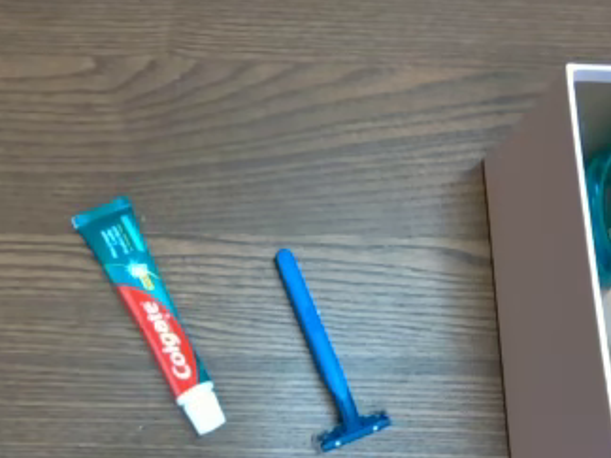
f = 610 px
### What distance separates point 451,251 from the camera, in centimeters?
Roughly 37.4 centimeters.

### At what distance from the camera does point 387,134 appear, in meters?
Estimated at 0.397 meters.

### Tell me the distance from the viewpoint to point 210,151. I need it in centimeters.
Looks like 38.0 centimeters.

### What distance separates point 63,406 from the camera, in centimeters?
The depth is 31.8 centimeters.

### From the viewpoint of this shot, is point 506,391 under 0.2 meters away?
No.

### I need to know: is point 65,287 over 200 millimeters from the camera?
Yes.

